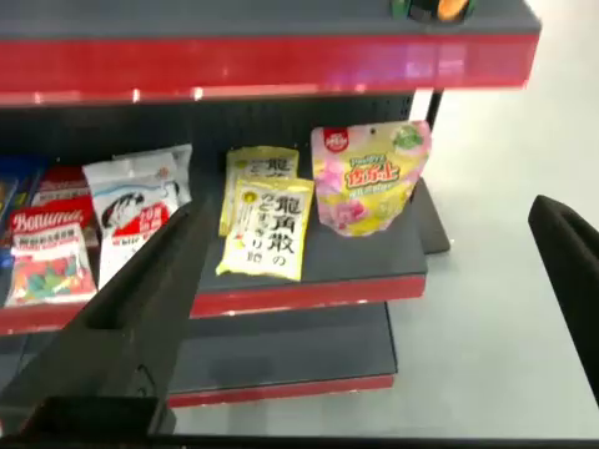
(1) What is the distance between the camera and the pink-green pouch seen at (370,175)? Tell me briefly.
Solution: The camera is separated from the pink-green pouch seen at (370,175) by 23.0 inches.
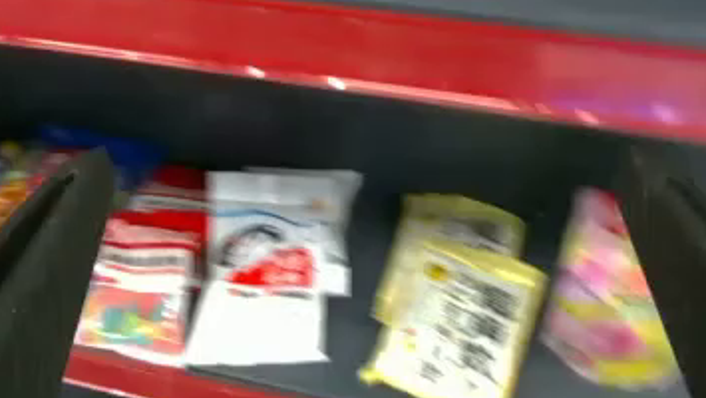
(2) What is the distance between the camera and the bags seen at (263,263)? Tell me briefly.
Solution: The camera is separated from the bags seen at (263,263) by 26.6 inches.
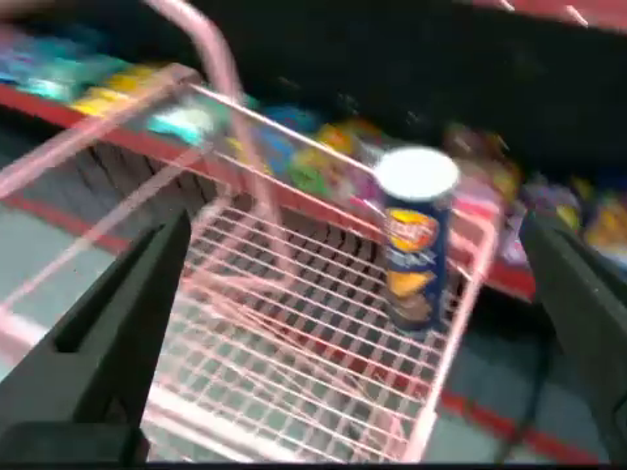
(3) What is the distance between the camera and the can seen at (416,242)? Tell me briefly.
Solution: The camera is separated from the can seen at (416,242) by 15.6 inches.
